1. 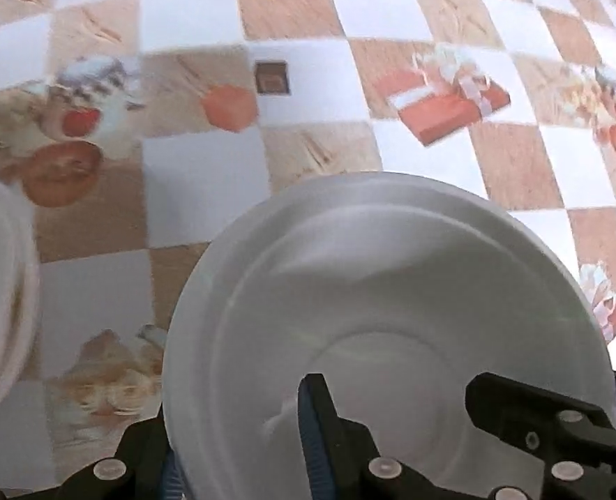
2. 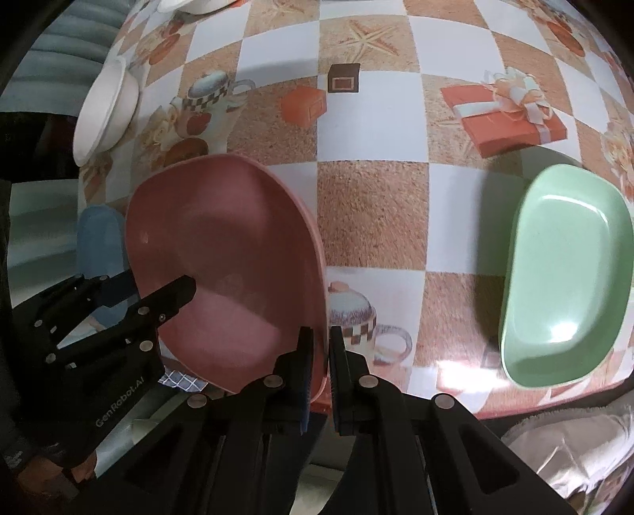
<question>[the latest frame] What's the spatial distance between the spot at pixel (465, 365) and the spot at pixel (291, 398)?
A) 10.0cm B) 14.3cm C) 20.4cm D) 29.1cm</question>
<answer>C</answer>
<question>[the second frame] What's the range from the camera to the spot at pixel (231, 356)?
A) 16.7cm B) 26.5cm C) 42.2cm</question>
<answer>A</answer>
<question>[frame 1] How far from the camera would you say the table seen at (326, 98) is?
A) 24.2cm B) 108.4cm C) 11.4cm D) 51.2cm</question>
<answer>A</answer>
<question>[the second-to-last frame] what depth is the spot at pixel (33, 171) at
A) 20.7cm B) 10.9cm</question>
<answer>A</answer>
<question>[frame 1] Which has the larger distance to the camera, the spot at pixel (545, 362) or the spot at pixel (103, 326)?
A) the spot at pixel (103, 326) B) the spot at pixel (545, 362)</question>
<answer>A</answer>
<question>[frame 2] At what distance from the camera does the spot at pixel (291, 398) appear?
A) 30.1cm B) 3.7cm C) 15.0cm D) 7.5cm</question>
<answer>D</answer>
